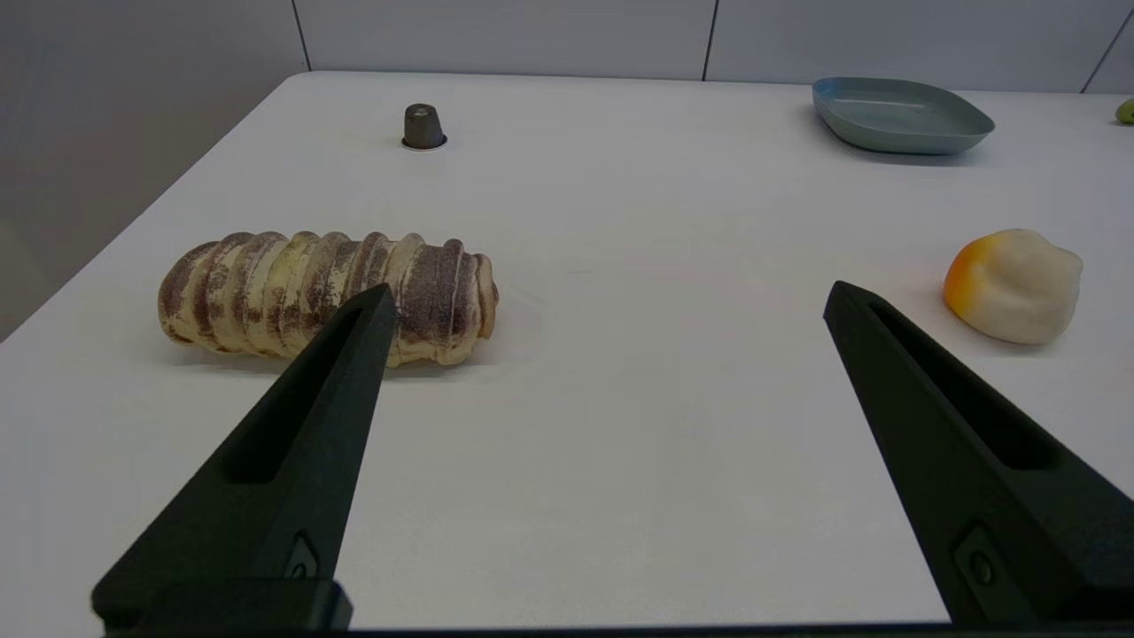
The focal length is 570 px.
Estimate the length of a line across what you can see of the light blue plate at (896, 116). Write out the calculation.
Physical span ≈ 14.2 cm
Edges: (817, 110), (993, 123)
Apparent span = sqrt((993 - 817)^2 + (123 - 110)^2) = 176 px
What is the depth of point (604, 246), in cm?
34.5
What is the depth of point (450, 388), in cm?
25.6
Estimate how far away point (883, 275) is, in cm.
33.5
